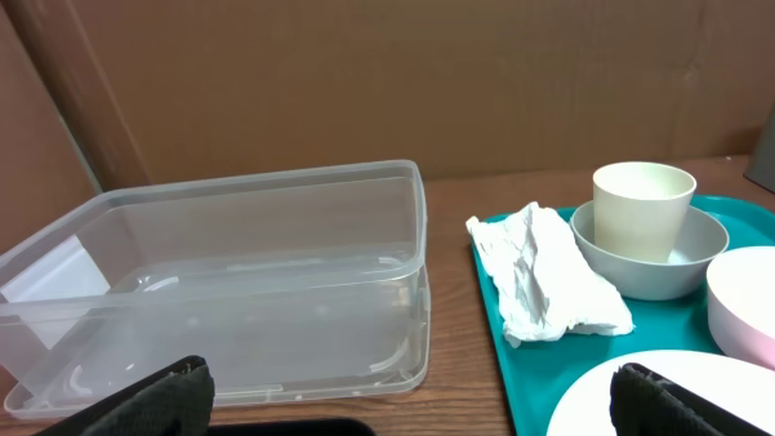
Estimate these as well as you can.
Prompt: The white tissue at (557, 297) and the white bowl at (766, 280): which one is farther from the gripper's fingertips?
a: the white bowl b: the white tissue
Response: a: the white bowl

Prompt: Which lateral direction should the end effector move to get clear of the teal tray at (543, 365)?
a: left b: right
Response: a: left

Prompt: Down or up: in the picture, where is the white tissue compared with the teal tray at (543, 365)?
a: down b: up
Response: b: up

